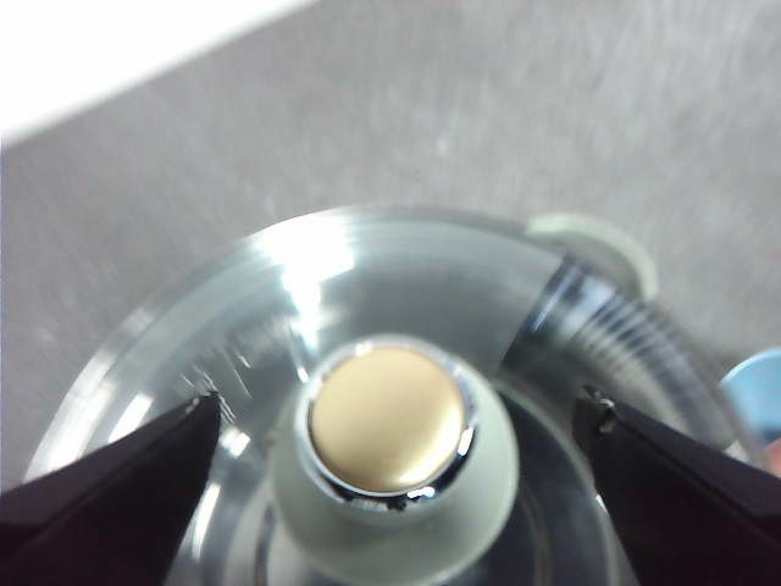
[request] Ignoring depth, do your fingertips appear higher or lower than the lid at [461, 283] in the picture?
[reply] Lower
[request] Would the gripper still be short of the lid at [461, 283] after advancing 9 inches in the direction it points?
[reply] No
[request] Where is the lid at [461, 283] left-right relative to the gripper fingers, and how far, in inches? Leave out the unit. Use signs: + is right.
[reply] 1.1
